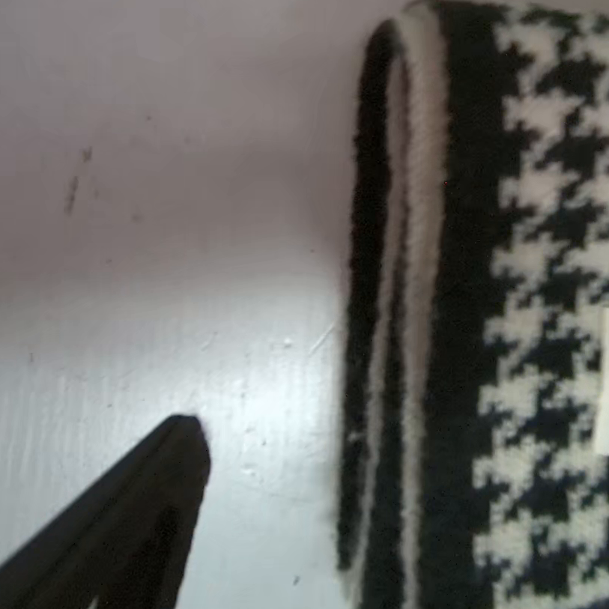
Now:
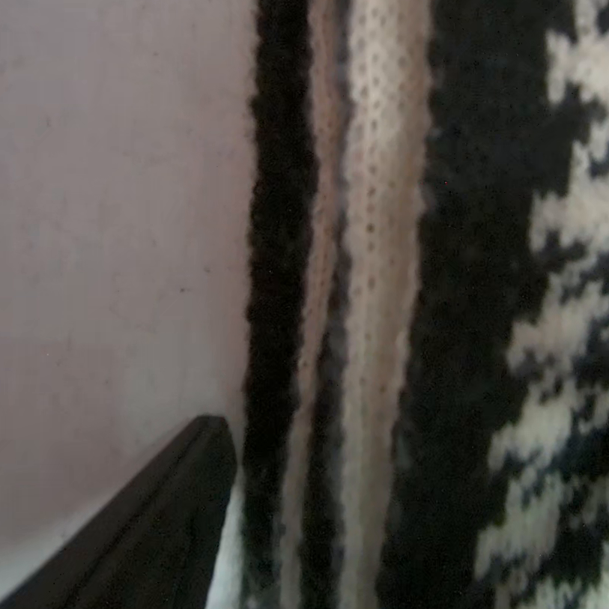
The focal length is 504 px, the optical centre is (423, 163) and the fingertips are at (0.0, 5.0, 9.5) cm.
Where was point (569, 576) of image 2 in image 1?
[546, 437]
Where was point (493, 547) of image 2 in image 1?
[490, 398]
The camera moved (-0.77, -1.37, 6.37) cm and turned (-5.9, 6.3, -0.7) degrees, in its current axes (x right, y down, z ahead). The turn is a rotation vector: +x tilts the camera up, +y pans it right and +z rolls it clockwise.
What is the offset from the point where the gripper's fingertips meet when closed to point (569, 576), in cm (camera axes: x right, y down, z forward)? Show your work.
Match in image 1: (546, 437)
Lens distortion: small
With the camera's turn undone = (546, 437) rotated by (5.9, -6.3, 0.7) degrees = (481, 370)
Disparity in y = 370 - 576 = -206 px
Pixels from centre = 370 - 163 = 207 px
Depth = (focal length * move down - pixels from centre * move ahead) / disparity = (504 * (-1.37) - 207 * 6.37) / (-206) = (-690.48 - 1318.59) / (-206) = -2009.07 / (-206) = 9.8 cm
Right of the camera ≈ 2.8 cm
Down from the camera ≈ 7.5 cm
From the fingertips = (right, down, depth) - fingertips = (2.8, 7.5, 9.8) - (0.0, 5.0, 9.5) = (2.8, 2.5, 0.3) cm
Would the fingertips close on that exact spot? no
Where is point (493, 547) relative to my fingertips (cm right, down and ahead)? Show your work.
Match in image 1: (490, 398)
Lens distortion: small
With the camera's turn undone = (490, 398) rotated by (5.9, -6.3, 0.7) degrees = (430, 336)
Disparity in y = 336 - 547 = -211 px
Pixels from centre = 336 - 163 = 173 px
Depth = (focal length * move down - pixels from centre * move ahead) / disparity = (504 * (-1.37) - 173 * 6.37) / (-211) = (-690.48 - 1102.01) / (-211) = -1792.49 / (-211) = 8.5 cm
Right of the camera ≈ 1.2 cm
Down from the camera ≈ 6.1 cm
From the fingertips = (right, down, depth) - fingertips = (1.2, 6.1, 8.5) - (0.0, 5.0, 9.5) = (1.2, 1.1, -1.0) cm
Would the fingertips close on that exact spot? yes
